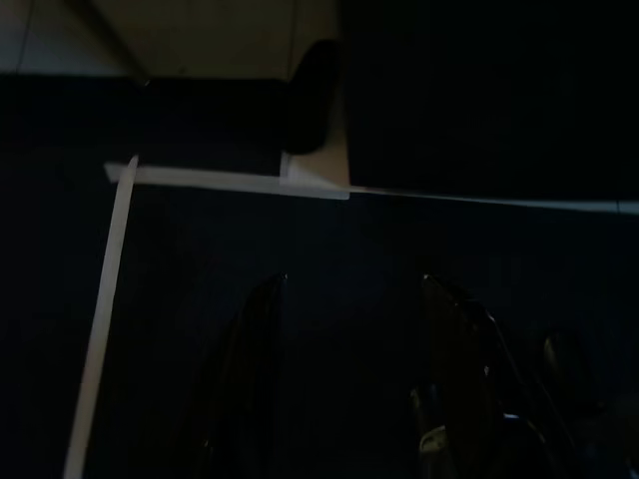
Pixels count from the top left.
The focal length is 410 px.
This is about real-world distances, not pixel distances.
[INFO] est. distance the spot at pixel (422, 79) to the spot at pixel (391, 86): 3 centimetres.
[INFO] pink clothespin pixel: Pink clothespin not visible.
